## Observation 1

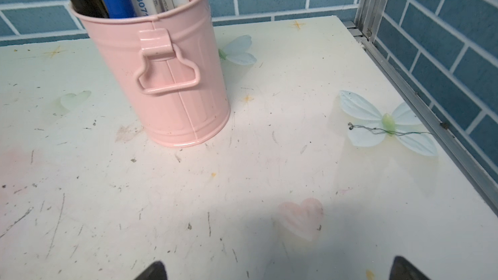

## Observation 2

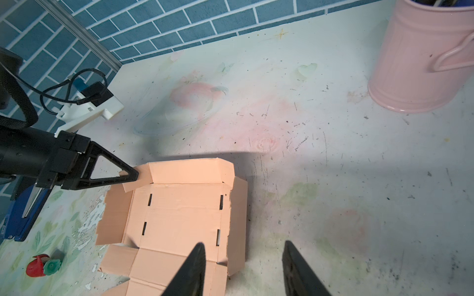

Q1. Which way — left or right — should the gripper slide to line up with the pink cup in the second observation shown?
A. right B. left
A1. A

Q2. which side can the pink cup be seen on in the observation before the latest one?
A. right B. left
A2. B

